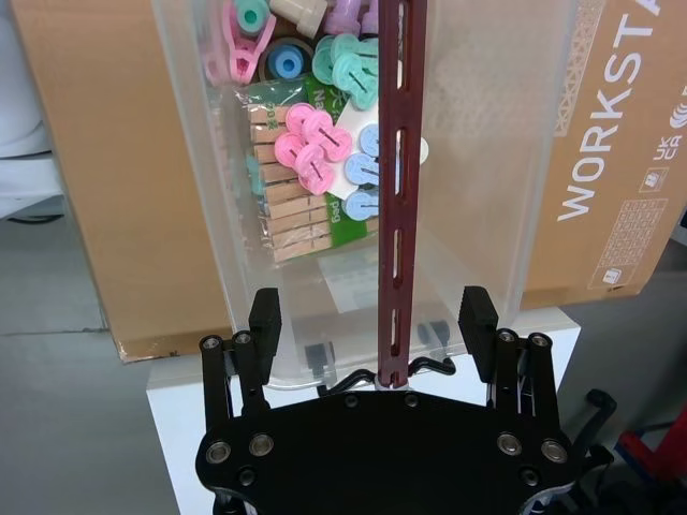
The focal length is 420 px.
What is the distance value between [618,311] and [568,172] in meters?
1.188

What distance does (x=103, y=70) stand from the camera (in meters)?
0.310

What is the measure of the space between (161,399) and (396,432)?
38.2 centimetres

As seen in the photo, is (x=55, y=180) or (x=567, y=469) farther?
(x=55, y=180)

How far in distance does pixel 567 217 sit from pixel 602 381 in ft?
4.537

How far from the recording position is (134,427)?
44.95 inches

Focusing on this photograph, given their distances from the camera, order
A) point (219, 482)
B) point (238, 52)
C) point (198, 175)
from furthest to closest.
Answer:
point (238, 52) → point (198, 175) → point (219, 482)

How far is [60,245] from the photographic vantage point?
0.867 metres

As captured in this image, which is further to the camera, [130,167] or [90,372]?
[90,372]

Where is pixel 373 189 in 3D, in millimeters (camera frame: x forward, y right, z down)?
(359, 27, -58)

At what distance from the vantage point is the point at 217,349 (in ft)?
0.490

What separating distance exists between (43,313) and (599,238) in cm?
108.0

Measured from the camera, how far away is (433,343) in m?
0.308

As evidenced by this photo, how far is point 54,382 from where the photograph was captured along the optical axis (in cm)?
103.1

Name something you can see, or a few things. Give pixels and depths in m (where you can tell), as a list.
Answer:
- handle [398,182]
- basket [322,284]: 0.355 m

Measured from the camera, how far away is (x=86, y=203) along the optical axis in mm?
355

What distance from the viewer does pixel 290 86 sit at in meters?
0.308

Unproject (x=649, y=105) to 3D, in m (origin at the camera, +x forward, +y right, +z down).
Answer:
(0.419, 0.310, -0.153)
